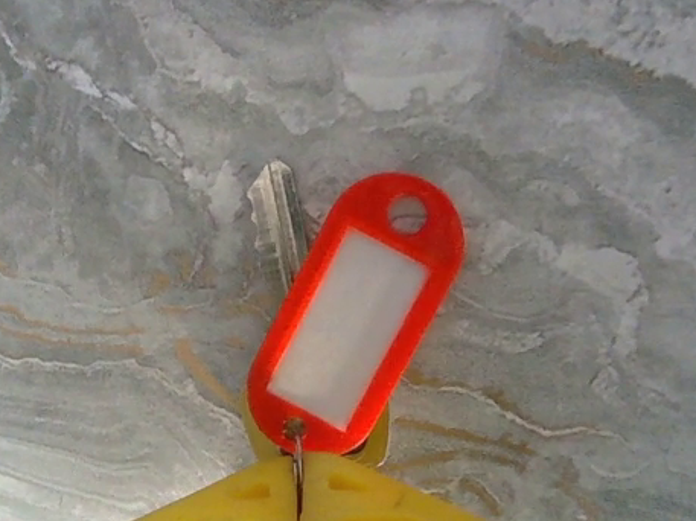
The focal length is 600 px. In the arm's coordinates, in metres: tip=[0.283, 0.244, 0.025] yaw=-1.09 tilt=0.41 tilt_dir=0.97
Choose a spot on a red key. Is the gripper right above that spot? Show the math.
Red key: pixel (357, 316)
Where the gripper would land: (309, 464)
Offset right in the picture ≈ 0.009 m
Offset up in the picture ≈ 0.027 m
Picture right, in the arm's axes = (cos(yaw), sin(yaw)) = (cos(-1.09), sin(-1.09)) = (0.462, -0.887)
Picture up, in the arm's axes = (-sin(yaw), cos(yaw)) = (0.887, 0.462)
Move = offset right × picture right + offset up × picture up = 0.009 × (0.462, -0.887) + 0.027 × (0.887, 0.462) = (0.028, 0.004) m
Target = tip + move = (0.283, 0.244) + (0.028, 0.004) = (0.311, 0.248) m
Length of the move = √(0.028² + 0.004²) = 0.028 m
Lined up (within 0.02 m)? 0.028 ≥ 0.02, so no
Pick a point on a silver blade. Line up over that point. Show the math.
Silver blade: pixel (276, 217)
Where the gripper would land: (309, 464)
Offset right in the picture ≈ -0.005 m
Offset up in the picture ≈ 0.043 m
Picture right, in the arm's axes = (cos(yaw), sin(yaw)) = (cos(-1.09), sin(-1.09)) = (0.462, -0.887)
Picture up, in the arm's axes = (-sin(yaw), cos(yaw)) = (0.887, 0.462)
Move = offset right × picture right + offset up × picture up = -0.005 × (0.462, -0.887) + 0.043 × (0.887, 0.462) = (0.036, 0.024) m
Target = tip + move = (0.283, 0.244) + (0.036, 0.024) = (0.319, 0.268) m
Length of the move = √(0.036² + 0.024²) = 0.043 m
Lined up before moving (within 0.02 m)? 0.043 ≥ 0.02, so no
